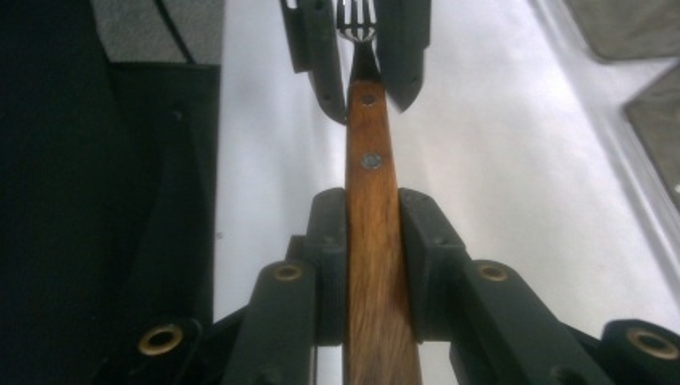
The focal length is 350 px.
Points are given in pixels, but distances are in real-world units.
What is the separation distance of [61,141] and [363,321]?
6.96 inches

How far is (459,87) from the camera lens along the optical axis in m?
0.21

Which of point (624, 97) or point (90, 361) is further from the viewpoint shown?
point (624, 97)

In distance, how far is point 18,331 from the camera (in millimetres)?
144

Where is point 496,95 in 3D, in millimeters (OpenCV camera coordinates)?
(95, -59, 210)

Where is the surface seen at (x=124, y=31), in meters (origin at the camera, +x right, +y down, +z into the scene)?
(-0.622, -0.466, 1.000)

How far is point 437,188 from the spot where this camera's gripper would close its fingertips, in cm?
8.2

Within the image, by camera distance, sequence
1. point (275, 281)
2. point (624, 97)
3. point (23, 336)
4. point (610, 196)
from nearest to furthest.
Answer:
point (275, 281), point (23, 336), point (610, 196), point (624, 97)

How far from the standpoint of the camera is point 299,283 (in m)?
0.07

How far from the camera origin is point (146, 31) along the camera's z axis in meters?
1.01

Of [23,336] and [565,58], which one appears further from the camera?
[565,58]

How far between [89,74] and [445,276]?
21.4cm

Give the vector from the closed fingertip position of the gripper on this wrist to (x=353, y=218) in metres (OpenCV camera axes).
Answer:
(-0.006, 0.000, -0.030)

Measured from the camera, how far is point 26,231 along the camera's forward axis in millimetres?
151

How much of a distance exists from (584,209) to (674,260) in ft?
0.16

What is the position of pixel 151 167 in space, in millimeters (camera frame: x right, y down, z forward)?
(-117, -15, 216)

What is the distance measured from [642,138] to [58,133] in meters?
0.31

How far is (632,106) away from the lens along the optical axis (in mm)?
204

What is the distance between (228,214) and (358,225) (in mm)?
105

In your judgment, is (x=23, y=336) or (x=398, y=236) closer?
(x=398, y=236)

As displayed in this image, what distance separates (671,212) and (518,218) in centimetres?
8.7

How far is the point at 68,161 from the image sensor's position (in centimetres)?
16.7

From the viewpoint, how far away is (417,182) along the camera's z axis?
18.3cm

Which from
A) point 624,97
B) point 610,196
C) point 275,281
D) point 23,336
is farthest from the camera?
point 624,97

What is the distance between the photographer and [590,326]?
0.16 meters

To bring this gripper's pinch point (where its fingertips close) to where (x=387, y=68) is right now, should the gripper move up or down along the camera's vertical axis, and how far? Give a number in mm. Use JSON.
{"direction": "up", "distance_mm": 46}

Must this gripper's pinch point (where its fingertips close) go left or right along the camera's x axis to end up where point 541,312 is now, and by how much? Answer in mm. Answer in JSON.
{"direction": "right", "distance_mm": 25}
